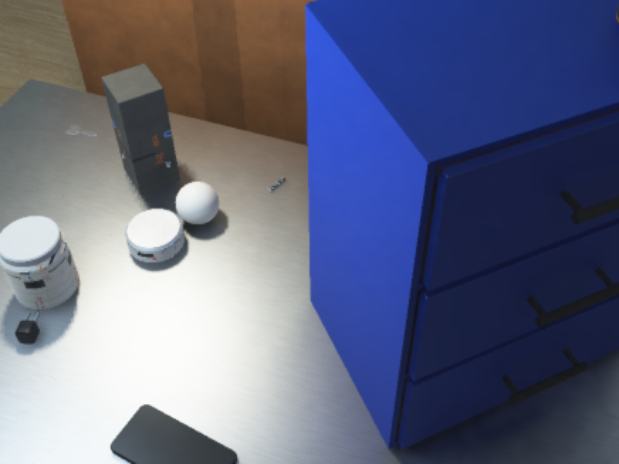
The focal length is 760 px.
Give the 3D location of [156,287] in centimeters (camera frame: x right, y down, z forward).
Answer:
(-22.2, 7.9, 114.0)

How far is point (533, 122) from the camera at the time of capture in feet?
2.048

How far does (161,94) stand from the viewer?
1.143 m

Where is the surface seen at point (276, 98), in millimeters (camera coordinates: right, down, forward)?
(-66, -265, 1496)

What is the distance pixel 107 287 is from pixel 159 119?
0.262m

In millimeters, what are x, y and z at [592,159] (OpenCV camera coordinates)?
(256, -65, 667)

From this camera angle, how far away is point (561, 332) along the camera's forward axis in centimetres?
91.4

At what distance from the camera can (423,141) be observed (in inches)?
24.03

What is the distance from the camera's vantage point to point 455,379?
878mm

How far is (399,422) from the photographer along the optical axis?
3.080 ft

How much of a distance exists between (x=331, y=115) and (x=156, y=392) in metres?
0.469

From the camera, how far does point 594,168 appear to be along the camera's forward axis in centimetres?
67.9

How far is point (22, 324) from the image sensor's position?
42.07 inches

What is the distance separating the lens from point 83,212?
4.066ft
